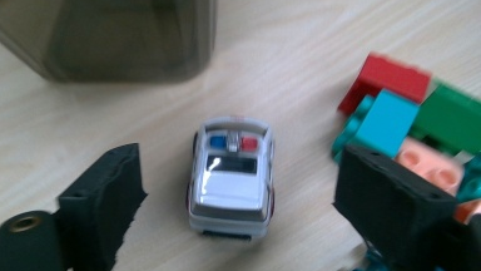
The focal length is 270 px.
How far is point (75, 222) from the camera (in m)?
0.07
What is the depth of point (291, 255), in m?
0.13
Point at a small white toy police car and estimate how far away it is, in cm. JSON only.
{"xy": [231, 191], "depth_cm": 10.7}
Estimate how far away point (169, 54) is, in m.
0.15
